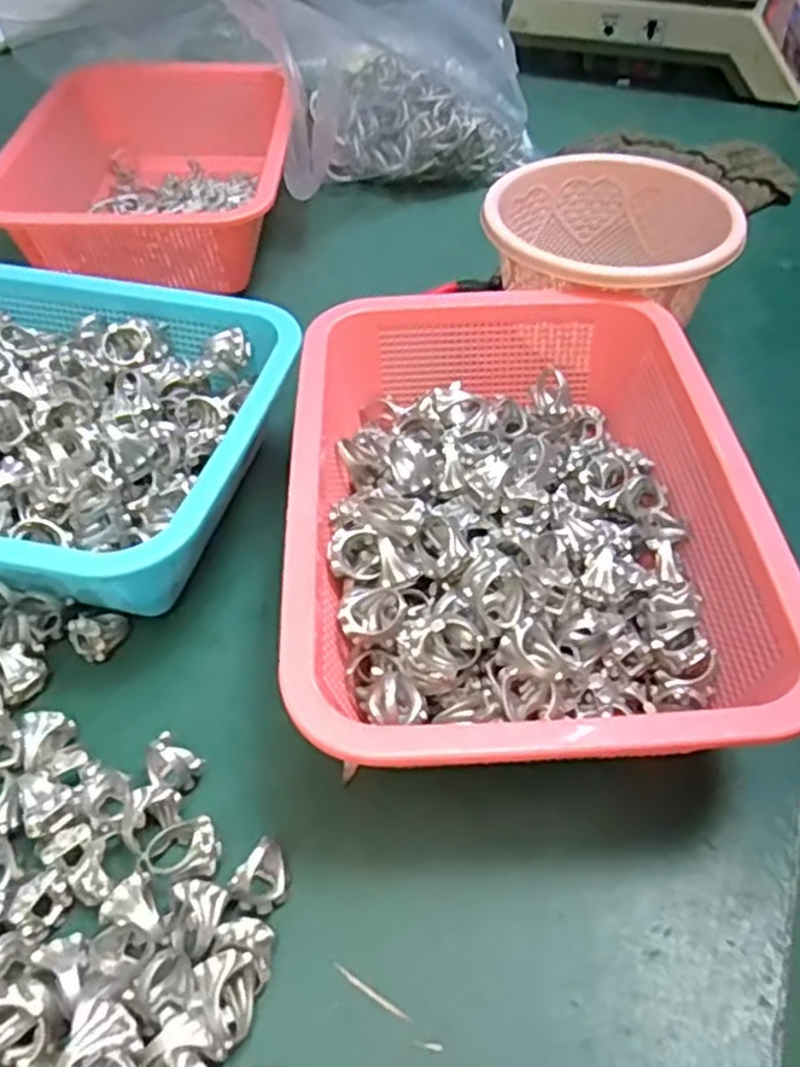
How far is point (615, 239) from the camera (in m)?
0.45
